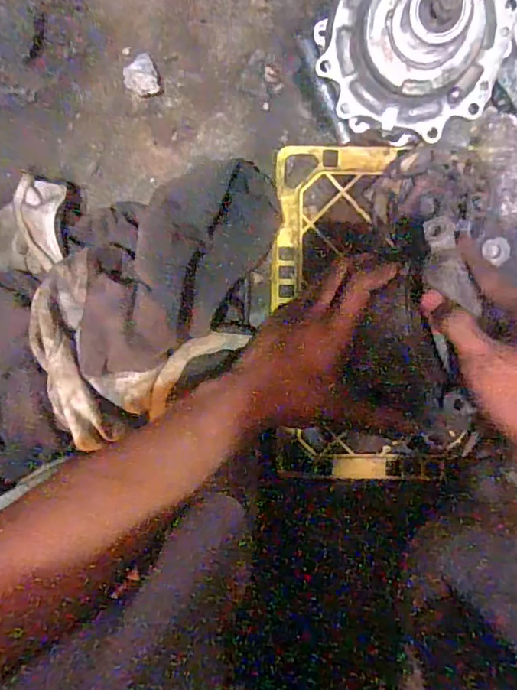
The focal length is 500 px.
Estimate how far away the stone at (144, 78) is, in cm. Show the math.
Opposite edges: (143, 52), (144, 98)
Real size ≈ 4.2 cm
Size in the image = √((144 - 143)² + (98 - 52)²) = 46 px
Depth = focal length × real size / size in the image = 500 × 4.2 / 46 = 45.7 cm
